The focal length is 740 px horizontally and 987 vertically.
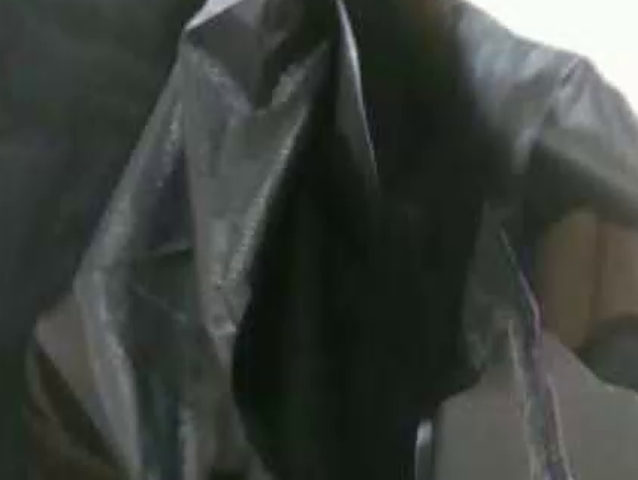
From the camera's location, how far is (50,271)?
0.910 feet

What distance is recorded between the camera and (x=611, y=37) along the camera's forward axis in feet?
1.264

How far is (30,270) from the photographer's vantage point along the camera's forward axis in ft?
0.905

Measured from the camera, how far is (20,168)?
274 mm
